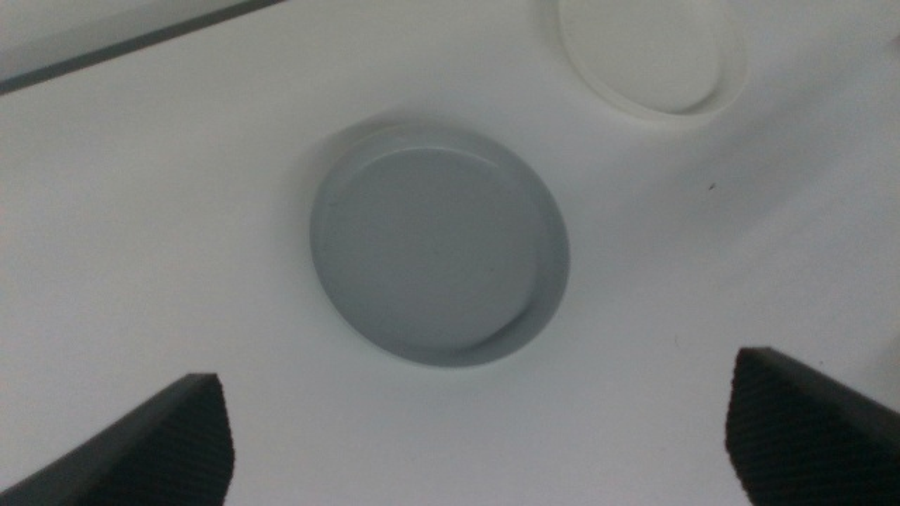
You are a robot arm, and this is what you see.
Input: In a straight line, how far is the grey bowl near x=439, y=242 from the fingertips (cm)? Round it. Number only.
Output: 34
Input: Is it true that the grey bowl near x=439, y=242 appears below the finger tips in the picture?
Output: no
